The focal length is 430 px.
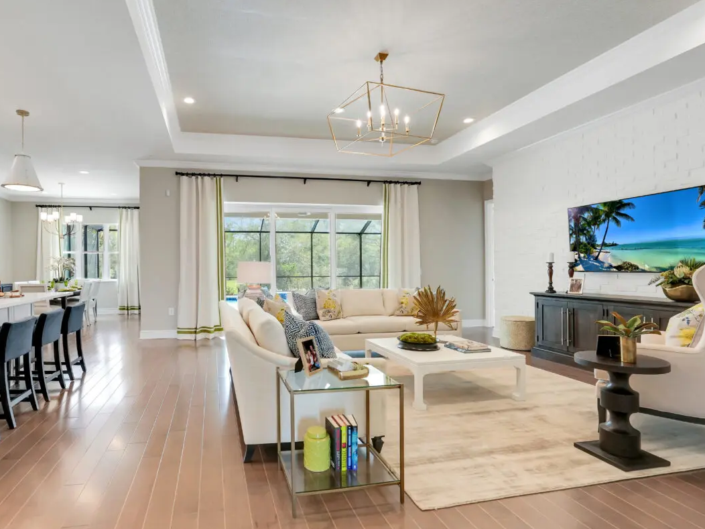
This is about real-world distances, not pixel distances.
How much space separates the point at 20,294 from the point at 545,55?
534 cm

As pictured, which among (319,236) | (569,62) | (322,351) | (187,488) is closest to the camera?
(187,488)

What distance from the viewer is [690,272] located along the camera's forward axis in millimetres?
4168

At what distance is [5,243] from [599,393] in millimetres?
10505

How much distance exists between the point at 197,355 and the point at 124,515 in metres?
3.51

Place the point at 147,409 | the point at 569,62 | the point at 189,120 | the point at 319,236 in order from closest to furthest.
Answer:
the point at 147,409, the point at 569,62, the point at 189,120, the point at 319,236

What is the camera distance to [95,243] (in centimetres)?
921

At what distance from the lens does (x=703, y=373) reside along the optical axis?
2764mm

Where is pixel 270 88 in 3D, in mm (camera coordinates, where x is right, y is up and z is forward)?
(-917, 1884, 4532)

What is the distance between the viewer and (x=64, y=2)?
2.39 meters

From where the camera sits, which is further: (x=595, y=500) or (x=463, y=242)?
(x=463, y=242)

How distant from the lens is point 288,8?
3.16m

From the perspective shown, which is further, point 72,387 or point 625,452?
point 72,387

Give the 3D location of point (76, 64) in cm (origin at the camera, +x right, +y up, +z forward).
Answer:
(-221, 160, 311)

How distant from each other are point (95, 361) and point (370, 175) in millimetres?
4984

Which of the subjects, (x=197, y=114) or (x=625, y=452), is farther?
(x=197, y=114)

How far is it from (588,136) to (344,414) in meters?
4.75

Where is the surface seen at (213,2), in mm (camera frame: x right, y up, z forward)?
(-1029, 1904, 3008)

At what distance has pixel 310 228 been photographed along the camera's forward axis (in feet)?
23.7

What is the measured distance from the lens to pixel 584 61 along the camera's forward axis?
14.8ft

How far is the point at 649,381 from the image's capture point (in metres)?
2.88

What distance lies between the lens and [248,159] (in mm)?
6251

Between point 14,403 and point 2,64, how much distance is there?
265 cm
